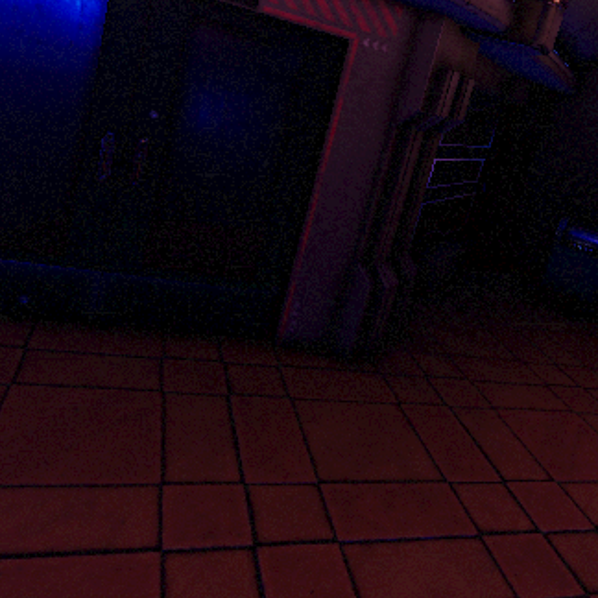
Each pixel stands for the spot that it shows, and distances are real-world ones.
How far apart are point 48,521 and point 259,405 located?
1529 mm

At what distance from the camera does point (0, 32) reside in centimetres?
395

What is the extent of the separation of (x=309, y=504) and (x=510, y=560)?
3.84 ft

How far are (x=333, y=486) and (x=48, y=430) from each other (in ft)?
5.39

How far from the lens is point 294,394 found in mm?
4560

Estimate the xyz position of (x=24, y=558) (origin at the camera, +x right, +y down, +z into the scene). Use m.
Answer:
(-1.14, 1.08, 2.93)

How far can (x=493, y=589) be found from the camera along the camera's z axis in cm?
322

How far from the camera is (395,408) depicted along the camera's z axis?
466cm

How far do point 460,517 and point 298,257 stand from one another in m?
2.27

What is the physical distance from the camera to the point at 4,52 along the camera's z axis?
401cm

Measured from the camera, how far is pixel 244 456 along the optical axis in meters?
3.81

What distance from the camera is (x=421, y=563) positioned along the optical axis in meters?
3.29

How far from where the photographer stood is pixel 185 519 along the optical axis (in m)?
3.28

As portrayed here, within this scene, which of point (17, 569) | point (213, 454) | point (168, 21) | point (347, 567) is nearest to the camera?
point (17, 569)

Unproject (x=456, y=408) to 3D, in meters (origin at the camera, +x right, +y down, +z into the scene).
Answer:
(1.31, 0.87, 4.85)

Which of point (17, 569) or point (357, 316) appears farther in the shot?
point (357, 316)

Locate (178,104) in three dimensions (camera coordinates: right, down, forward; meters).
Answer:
(-0.86, -1.44, 4.33)

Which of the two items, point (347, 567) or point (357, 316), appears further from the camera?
point (357, 316)

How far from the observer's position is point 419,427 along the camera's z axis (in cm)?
449

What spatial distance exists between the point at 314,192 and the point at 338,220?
1.04 feet

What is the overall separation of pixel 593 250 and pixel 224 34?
6.10 metres

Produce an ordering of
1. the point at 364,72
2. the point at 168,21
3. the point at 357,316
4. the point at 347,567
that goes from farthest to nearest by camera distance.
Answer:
the point at 357,316 → the point at 364,72 → the point at 168,21 → the point at 347,567

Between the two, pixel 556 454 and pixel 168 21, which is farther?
pixel 556 454
